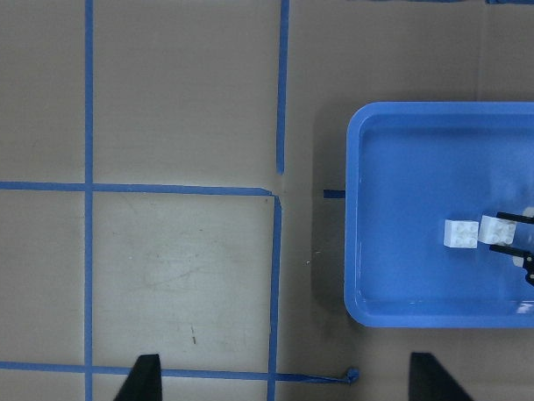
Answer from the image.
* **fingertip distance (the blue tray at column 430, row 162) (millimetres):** 410
